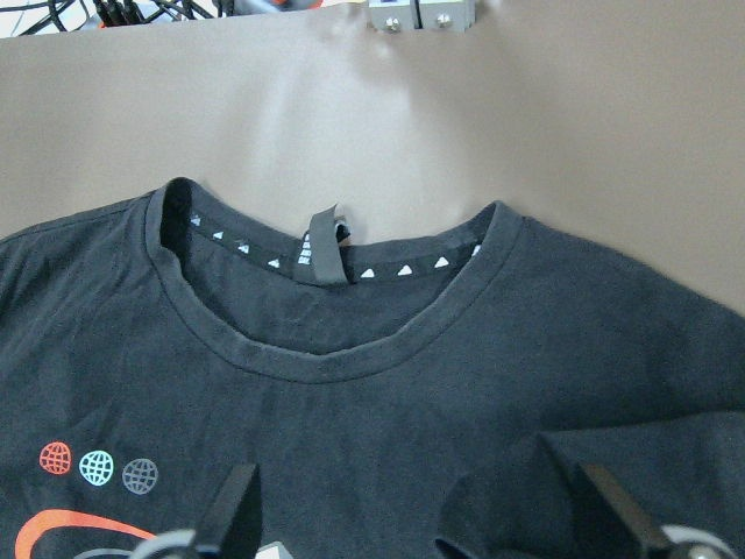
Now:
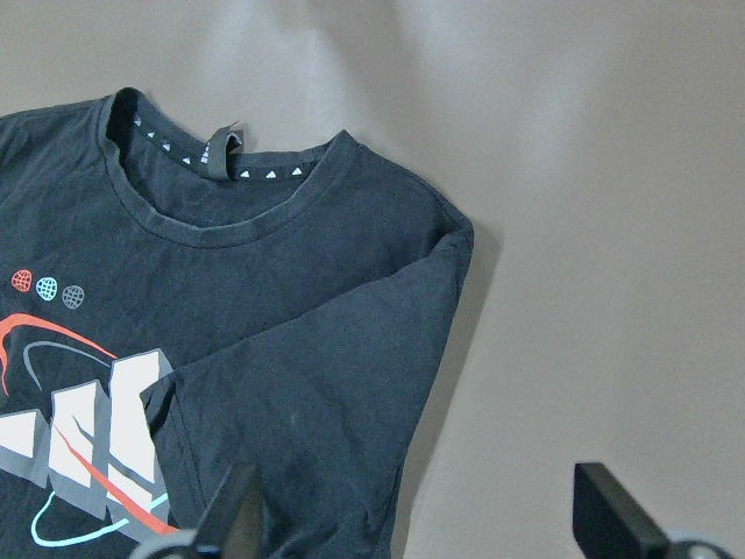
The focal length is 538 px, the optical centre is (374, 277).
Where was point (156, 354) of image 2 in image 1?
[276, 552]
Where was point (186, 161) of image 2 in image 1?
[274, 264]
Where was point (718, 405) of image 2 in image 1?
out of view
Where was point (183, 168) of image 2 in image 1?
[272, 274]
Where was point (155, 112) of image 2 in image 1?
[218, 205]
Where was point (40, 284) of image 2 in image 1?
[85, 463]
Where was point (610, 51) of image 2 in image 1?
out of view
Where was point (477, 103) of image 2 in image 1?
[662, 148]
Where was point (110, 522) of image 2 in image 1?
out of view
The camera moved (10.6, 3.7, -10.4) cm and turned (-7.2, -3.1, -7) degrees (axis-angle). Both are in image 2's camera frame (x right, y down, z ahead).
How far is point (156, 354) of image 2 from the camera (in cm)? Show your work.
Match in image 1: (276, 552)
Lens distortion: small
Without the rotation = (276, 552) rotated by (7.2, 3.1, 7) degrees = (283, 458)
Disparity in x = 283 - 156 = 127 px
Pixels from centre = 283 - 374 = -91 px
Depth = (focal length * move right - pixels from centre * move ahead) / disparity = (538 * 10.6 - (-91) * (-10.4)) / 127 = (5702.8 - 946.4) / 127 = 4756.4 / 127 = 37.5 cm
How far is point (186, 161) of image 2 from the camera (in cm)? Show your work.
Match in image 1: (274, 264)
Lens distortion: small
Without the rotation = (274, 264) rotated by (7.2, 3.1, 7) degrees = (309, 186)
Disparity in x = 309 - 186 = 123 px
Pixels from centre = 309 - 374 = -65 px
Depth = (focal length * move right - pixels from centre * move ahead) / disparity = (538 * 10.6 - (-65) * (-10.4)) / 123 = (5702.8 - 676) / 123 = 5026.8 / 123 = 40.9 cm
